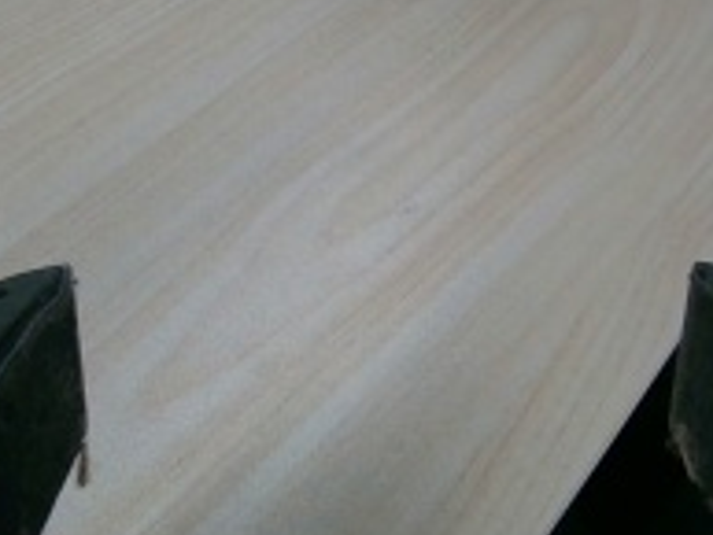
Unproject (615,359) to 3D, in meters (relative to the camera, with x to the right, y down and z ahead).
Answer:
(0.049, 0.018, 0.156)

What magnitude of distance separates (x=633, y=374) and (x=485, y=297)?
31 mm

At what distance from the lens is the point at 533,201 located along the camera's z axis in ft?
0.57

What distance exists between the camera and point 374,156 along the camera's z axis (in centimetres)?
17.4

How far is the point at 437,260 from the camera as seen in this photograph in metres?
0.16

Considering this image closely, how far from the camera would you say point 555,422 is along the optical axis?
0.482 feet

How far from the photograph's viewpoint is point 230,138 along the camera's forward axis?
0.17 metres

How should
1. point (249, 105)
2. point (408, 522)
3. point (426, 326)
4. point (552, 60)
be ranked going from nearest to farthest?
point (408, 522) < point (426, 326) < point (249, 105) < point (552, 60)

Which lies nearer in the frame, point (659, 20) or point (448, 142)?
point (448, 142)

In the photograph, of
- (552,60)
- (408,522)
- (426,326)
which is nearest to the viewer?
(408,522)

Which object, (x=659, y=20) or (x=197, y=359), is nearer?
(x=197, y=359)

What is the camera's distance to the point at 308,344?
14.8 cm

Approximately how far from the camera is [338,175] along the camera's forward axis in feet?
0.56

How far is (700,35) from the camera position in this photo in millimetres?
213

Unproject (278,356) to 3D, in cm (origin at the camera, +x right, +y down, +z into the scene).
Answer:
(-1.4, 1.6, 14.6)

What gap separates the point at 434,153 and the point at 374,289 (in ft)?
0.13

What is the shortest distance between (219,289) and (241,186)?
0.03 meters

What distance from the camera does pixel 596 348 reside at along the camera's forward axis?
0.513ft

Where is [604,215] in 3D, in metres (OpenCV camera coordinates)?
(0.053, -0.011, 0.175)

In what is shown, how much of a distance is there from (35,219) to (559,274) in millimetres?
105

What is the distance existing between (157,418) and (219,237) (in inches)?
1.53

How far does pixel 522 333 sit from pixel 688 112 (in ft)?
0.27

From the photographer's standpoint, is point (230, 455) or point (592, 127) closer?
point (230, 455)
